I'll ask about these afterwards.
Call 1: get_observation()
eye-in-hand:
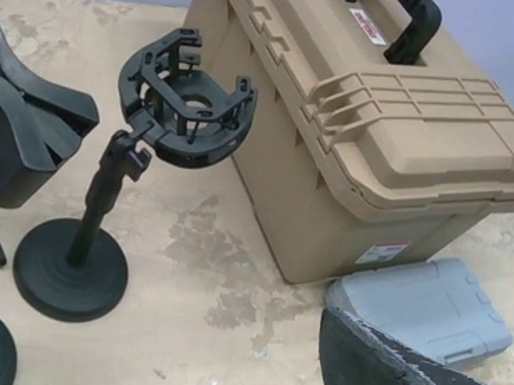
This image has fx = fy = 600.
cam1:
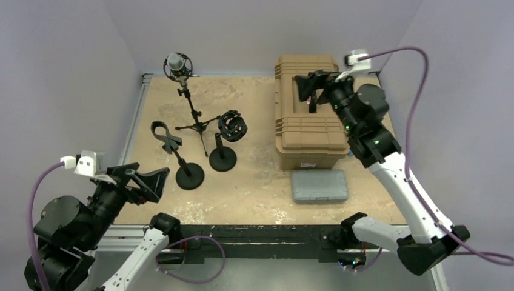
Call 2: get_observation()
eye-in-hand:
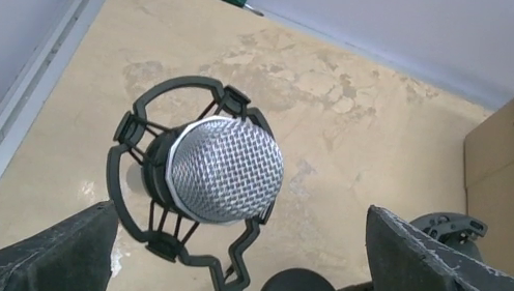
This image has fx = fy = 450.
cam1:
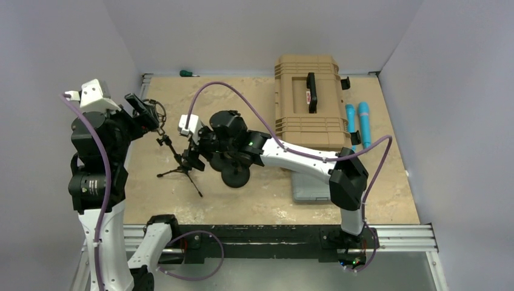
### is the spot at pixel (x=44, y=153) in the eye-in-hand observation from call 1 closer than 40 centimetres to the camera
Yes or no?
Yes.

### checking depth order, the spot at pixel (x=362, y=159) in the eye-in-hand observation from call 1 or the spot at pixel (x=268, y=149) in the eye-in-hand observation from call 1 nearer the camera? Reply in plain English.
The spot at pixel (x=362, y=159) in the eye-in-hand observation from call 1, it seems.

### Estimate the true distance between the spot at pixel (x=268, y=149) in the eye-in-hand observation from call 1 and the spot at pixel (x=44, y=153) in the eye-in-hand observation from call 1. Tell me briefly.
Somewhere around 45 centimetres.

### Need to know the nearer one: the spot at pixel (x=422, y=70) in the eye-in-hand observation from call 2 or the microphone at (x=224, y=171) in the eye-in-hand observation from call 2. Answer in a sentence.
That's the microphone at (x=224, y=171) in the eye-in-hand observation from call 2.

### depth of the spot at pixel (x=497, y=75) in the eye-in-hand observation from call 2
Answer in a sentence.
I'd say 77 centimetres.

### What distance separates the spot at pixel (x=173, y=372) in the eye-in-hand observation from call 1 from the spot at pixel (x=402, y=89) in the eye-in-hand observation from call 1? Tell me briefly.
Best guess: 34 centimetres.

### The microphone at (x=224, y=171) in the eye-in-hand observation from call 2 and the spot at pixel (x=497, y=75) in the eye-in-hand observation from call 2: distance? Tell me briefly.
Around 75 centimetres.

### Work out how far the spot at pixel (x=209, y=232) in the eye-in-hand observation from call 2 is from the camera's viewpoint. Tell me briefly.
Looks like 55 centimetres.

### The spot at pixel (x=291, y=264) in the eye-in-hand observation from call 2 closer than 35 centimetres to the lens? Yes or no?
No.

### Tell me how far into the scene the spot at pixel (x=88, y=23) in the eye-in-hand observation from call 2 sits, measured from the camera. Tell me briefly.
64 centimetres from the camera.

